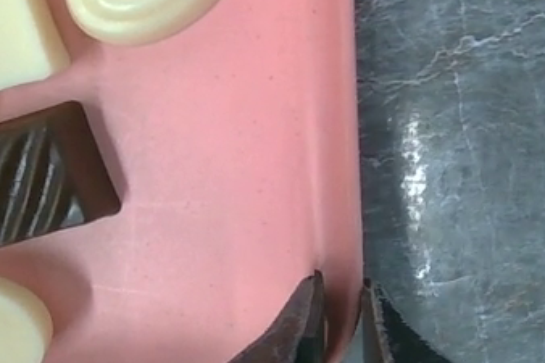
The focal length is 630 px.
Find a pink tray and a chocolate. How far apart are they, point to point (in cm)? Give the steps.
Pink tray: at (223, 123), depth: about 14.4 cm
Chocolate: at (29, 171), depth: about 13.2 cm
Gap across the image: about 4.0 cm
Depth gap = 14.4 - 13.2 = 1.2 cm
Straight-line distance = sqrt(gap across the image^2 + depth gap^2) = sqrt(4.0^2 + 1.2^2) = 4.2 cm
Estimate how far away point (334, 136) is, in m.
0.146
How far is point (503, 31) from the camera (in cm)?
14.3
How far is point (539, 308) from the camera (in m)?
0.160
